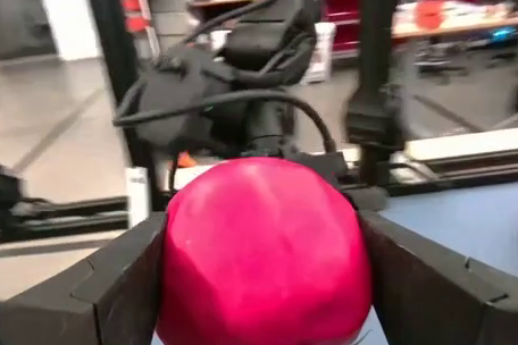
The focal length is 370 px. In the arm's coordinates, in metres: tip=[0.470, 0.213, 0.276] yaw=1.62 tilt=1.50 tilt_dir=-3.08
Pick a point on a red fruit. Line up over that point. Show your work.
Red fruit: at (266, 276)
Going straight down, the gripper lands at: (259, 226)
Gap right in the image ~ 0.000 m
Gap up in the image ~ -0.027 m
Image right, in the arm's axes = (cos(yaw), sin(yaw)) = (cos(1.62), sin(1.62)) = (-0.049, 0.999)
Image up, in the arm's axes = (-sin(yaw), cos(yaw)) = (-0.999, -0.049)
Move = gap right * image right + gap up * image up = 0.000 * (-0.049, 0.999) + (-0.027) * (-0.999, -0.049) = (0.027, 0.001) m
Target = tip + move = (0.470, 0.213) + (0.027, 0.001) = (0.497, 0.214) m
Distance to move = sqrt(0.027**2 + 0.001**2) = 0.027 m
Lined up before moving (within 0.02 m)? 0.027 >= 0.02, so no
